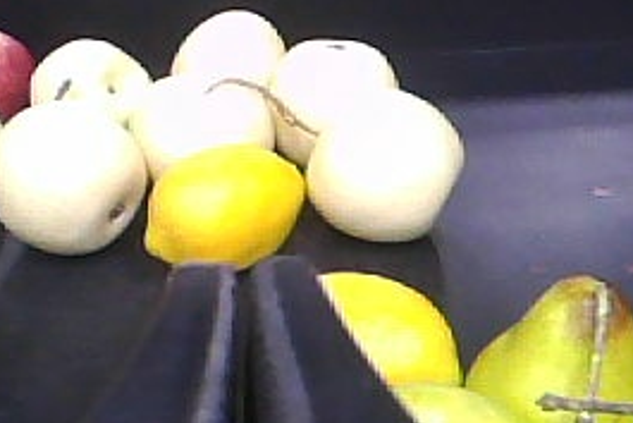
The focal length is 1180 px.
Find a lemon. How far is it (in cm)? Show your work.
Location: (225, 204)
Edge pixels: (150, 202), (300, 207)
Apparent size = √((300 - 150)² + (207 - 202)²) = 150 px
True size ≈ 7.8 cm
Distance = focal length · true size / apparent size = 1180 · 7.8 / 150 = 61.4 cm
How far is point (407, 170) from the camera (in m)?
0.602
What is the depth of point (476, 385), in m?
0.466
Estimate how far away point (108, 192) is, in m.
0.622
